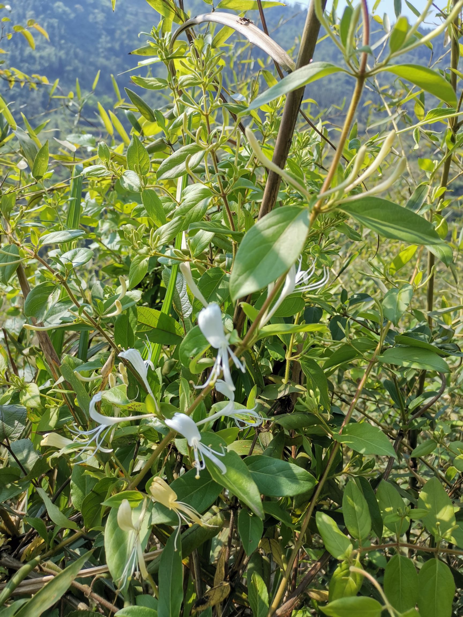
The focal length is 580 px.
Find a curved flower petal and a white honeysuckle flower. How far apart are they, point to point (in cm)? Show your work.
Curved flower petal: at (212, 325), depth ≈ 21.4 cm
White honeysuckle flower: at (213, 334), depth ≈ 21.5 cm
Difference across the image ≈ 0.3 cm
Depth difference = 21.5 − 21.4 = 0.1 cm
Total distance = √(difference across the image² + depth difference²) = √(0.3² + 0.1²) = 0.3 cm
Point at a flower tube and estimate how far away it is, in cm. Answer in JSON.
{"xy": [100, 427], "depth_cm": 27.6}
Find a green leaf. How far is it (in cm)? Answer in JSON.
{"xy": [392, 220], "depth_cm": 21.6}
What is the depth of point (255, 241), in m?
0.206
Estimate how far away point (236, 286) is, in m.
0.200
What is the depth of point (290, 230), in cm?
20.7
